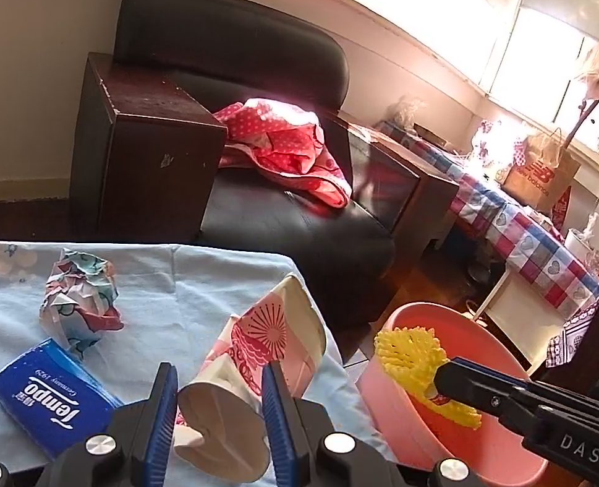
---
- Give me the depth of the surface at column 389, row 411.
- Approximately 0.272 m
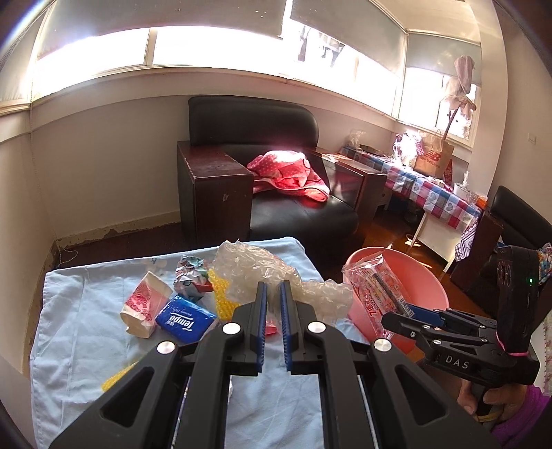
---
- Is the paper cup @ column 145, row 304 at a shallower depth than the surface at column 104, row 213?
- Yes
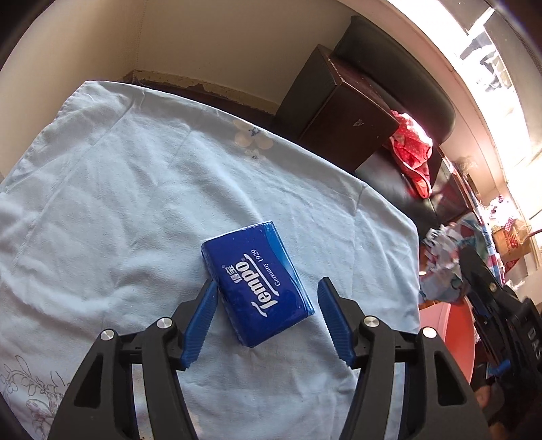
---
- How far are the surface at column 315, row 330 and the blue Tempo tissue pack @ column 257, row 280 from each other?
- Approximately 0.072 m
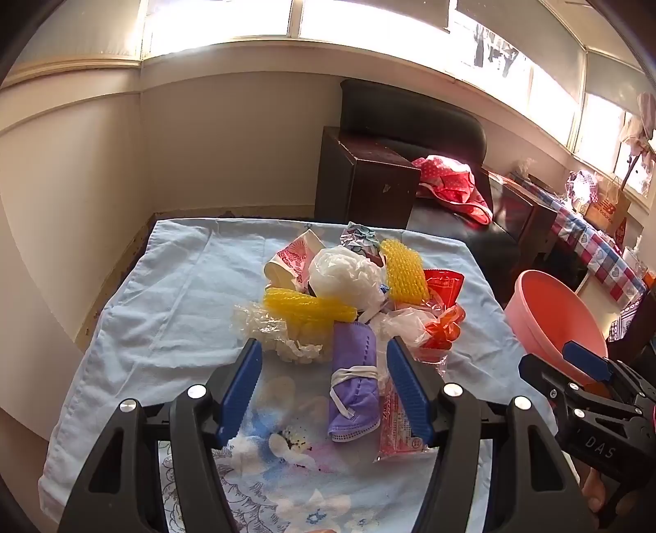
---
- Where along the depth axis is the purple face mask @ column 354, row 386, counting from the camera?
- Approximately 0.175 m
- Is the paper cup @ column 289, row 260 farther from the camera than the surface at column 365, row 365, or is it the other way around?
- The paper cup @ column 289, row 260
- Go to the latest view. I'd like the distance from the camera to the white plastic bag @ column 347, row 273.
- Approximately 0.204 m
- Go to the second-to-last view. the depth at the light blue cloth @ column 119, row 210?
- Approximately 0.132 m
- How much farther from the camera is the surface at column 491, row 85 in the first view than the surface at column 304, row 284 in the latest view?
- 1.844 m
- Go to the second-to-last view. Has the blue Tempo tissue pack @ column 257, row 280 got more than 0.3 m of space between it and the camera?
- No
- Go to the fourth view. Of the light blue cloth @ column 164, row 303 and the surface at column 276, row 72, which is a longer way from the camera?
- The surface at column 276, row 72
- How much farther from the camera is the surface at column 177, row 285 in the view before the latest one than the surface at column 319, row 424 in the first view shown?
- 0.043 m
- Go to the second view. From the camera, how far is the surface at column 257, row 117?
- Approximately 1.035 m
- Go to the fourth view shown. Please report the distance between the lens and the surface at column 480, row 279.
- Approximately 0.336 m
